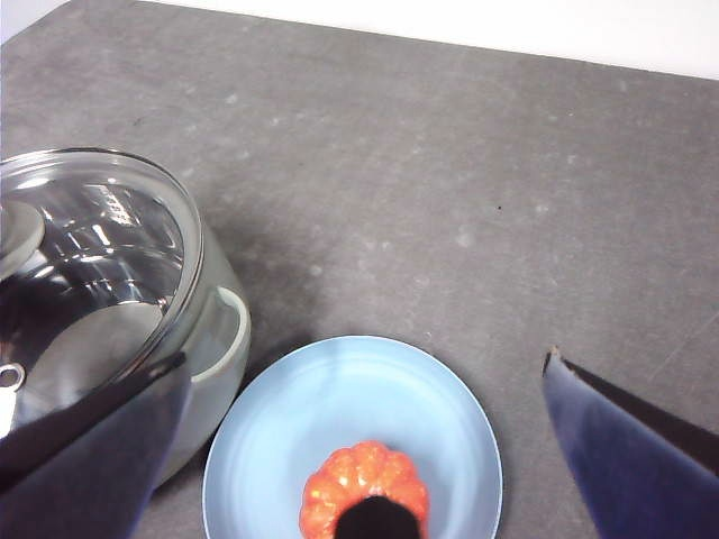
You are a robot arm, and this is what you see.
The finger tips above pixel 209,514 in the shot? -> yes
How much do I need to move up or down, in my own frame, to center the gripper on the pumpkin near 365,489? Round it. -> 16 cm down
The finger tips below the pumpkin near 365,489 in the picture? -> no
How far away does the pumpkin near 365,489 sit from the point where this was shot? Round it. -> around 30 cm
